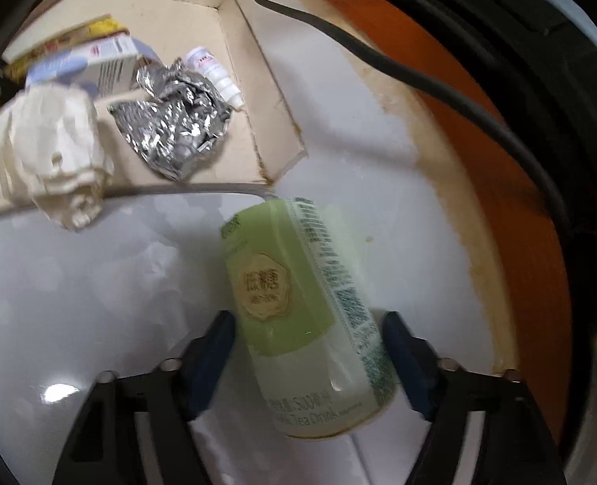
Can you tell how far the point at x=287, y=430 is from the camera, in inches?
3.0 in.
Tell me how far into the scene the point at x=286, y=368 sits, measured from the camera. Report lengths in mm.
83 mm.
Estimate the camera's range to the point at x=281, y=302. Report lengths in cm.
9.0 cm.
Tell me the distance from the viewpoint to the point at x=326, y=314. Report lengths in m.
0.086 m.
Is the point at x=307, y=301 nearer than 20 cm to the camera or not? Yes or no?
Yes.
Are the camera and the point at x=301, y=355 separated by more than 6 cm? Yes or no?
Yes.
